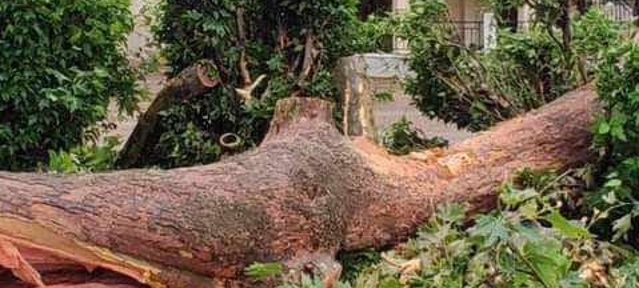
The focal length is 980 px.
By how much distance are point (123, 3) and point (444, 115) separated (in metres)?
2.40

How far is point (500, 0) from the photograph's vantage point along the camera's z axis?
6.73m

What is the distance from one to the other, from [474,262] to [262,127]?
3093 mm

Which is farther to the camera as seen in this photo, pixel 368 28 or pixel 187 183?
pixel 368 28

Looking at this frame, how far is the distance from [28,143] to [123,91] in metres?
0.76

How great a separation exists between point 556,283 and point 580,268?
667mm

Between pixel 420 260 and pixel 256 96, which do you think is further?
pixel 256 96

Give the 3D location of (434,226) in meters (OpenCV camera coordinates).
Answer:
(0.47, 0.34, 4.14)

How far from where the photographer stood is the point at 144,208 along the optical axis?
4.28 m

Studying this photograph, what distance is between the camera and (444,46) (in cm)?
679

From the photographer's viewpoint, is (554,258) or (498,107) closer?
(554,258)

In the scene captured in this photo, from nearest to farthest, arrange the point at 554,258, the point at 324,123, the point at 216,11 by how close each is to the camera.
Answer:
the point at 554,258 < the point at 324,123 < the point at 216,11

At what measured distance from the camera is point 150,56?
6.80 metres

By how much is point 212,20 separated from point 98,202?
7.63ft

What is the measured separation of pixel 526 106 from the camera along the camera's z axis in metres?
6.64

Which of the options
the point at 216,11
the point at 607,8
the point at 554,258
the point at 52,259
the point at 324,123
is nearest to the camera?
the point at 554,258

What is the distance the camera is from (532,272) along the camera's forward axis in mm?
3466

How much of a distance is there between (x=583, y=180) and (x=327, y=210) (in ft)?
4.91

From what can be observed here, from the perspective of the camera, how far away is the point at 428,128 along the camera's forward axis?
10.2 m

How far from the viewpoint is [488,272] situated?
3463mm

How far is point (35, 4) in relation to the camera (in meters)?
5.75

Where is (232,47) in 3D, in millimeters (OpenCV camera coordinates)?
(-570, -634, 6395)

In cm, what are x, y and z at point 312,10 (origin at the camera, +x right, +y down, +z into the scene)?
(-5, -88, 641)
